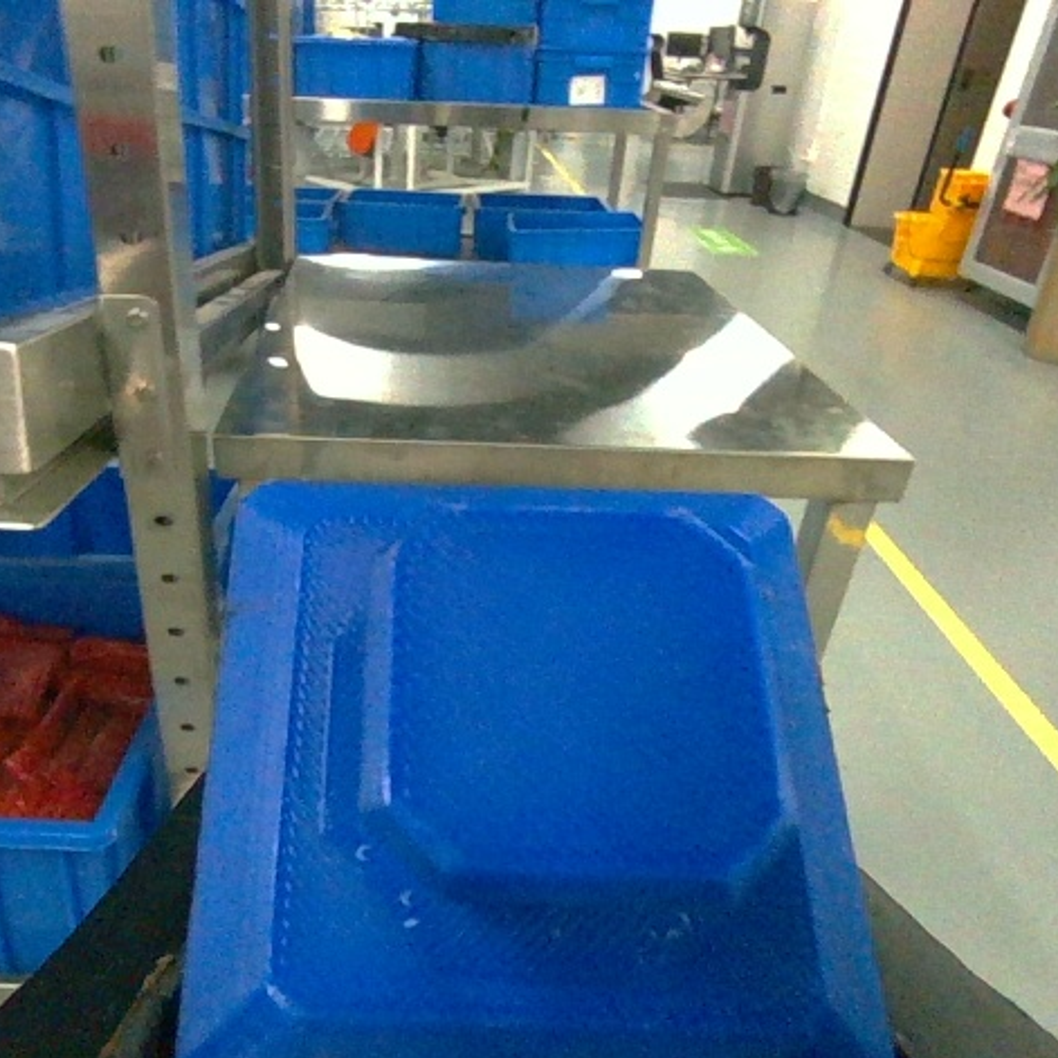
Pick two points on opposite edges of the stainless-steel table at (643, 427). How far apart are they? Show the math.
Actual span ≈ 62.6 cm
Edge pixels: (267, 319), (896, 500)
Apparent span = √((896 - 267)² + (500 - 319)²) = 655 px
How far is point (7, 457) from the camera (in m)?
0.475
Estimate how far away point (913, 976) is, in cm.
6.3
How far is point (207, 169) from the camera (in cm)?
103.6
